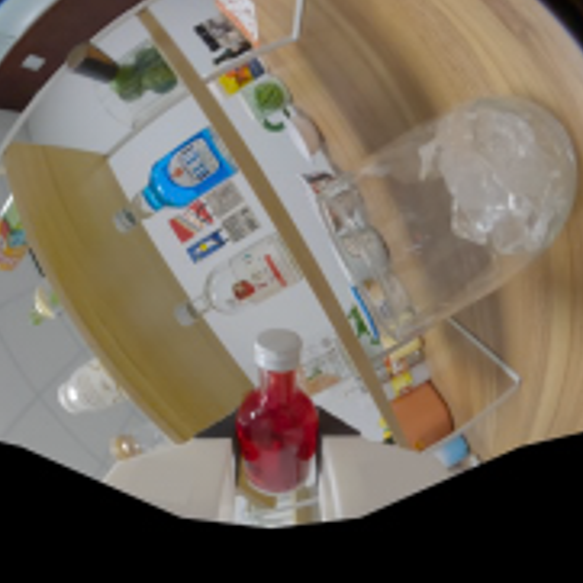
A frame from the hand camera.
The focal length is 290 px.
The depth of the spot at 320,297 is 16.9 centimetres.
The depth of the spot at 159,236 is 193.6 centimetres.
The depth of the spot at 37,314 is 19.5 centimetres.
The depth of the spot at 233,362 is 38.9 centimetres.
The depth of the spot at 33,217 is 14.7 centimetres.
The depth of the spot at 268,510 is 25.1 centimetres.
